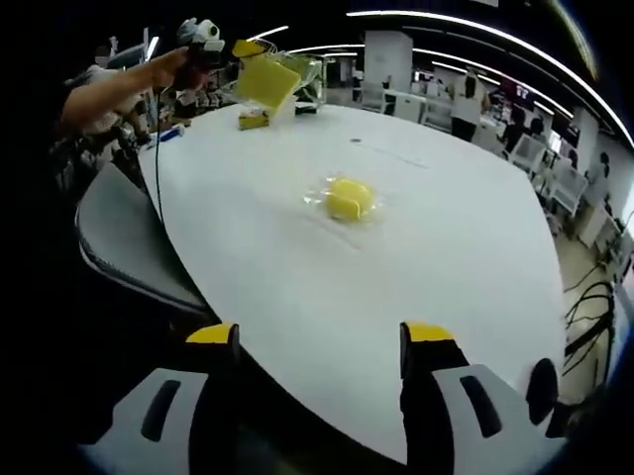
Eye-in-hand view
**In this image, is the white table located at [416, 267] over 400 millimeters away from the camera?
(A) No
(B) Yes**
A

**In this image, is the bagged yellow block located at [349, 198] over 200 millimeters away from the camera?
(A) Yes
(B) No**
A

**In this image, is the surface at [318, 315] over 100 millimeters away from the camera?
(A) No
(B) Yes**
B

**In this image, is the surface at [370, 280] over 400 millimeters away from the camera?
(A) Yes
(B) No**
B

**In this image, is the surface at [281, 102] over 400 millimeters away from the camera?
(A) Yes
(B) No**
B

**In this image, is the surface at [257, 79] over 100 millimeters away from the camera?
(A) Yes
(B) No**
A

